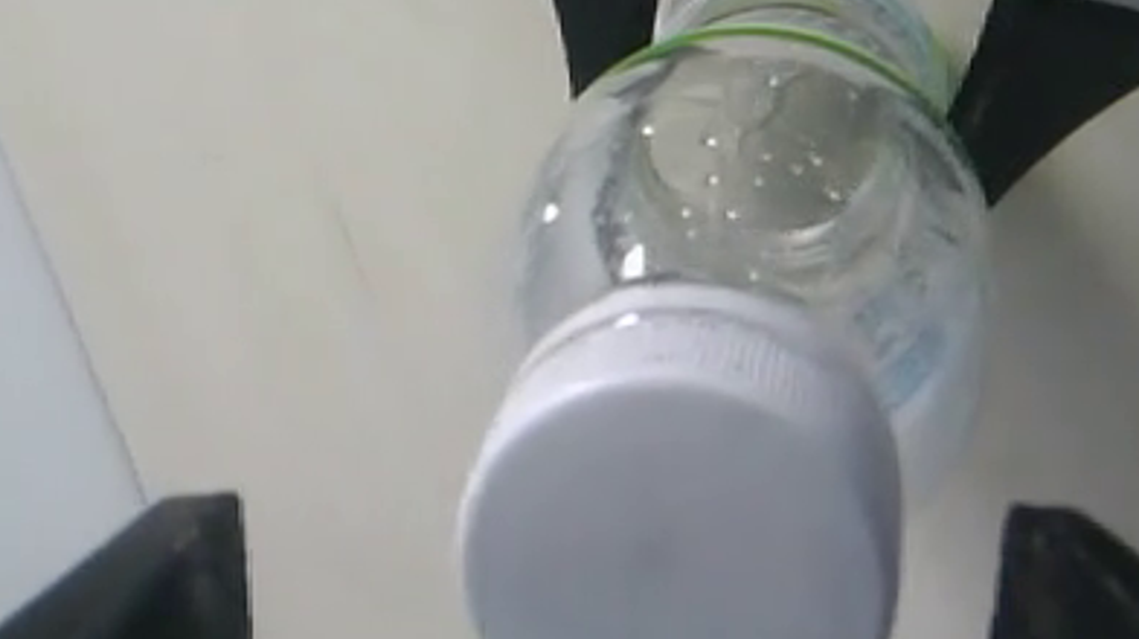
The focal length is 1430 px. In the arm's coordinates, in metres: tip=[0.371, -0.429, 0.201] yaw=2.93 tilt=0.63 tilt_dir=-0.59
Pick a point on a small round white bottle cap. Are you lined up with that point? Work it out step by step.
Small round white bottle cap: at (678, 530)
Going straight down, the gripper lands at: (638, 607)
Offset right in the image: about 0.004 m
Offset up in the image: about 0.008 m
Image right, in the arm's axes = (cos(yaw), sin(yaw)) = (cos(2.93), sin(2.93)) = (-0.978, 0.210)
Image up, in the arm's axes = (-sin(yaw), cos(yaw)) = (-0.210, -0.978)
Move = offset right * image right + offset up * image up = 0.004 * (-0.978, 0.210) + 0.008 * (-0.210, -0.978) = (-0.006, -0.007) m
Target = tip + move = (0.371, -0.429) + (-0.006, -0.007) = (0.365, -0.436) m
Length of the move = sqrt((-0.006)^2 + (-0.007)^2) = 0.009 m
Lined up (within 0.02 m)? 0.009 < 0.02, so yes
